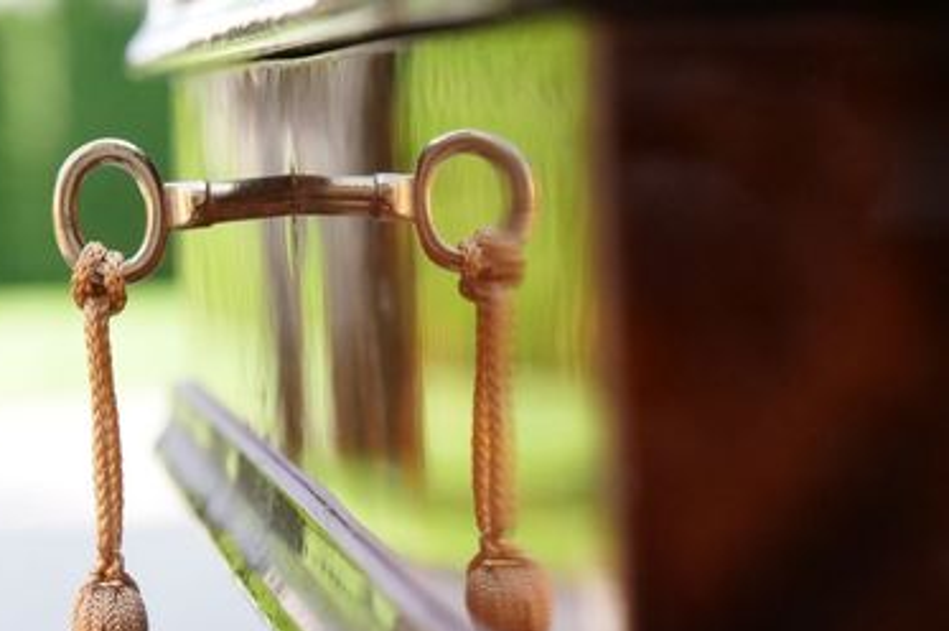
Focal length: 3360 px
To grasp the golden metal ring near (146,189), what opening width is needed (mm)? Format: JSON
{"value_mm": 24}
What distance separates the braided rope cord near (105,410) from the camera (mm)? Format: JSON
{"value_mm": 606}
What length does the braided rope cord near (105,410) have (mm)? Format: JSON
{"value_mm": 59}
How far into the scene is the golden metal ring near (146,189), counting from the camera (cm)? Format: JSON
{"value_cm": 56.9}
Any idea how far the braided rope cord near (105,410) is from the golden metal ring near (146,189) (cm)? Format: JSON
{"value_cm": 5.4}
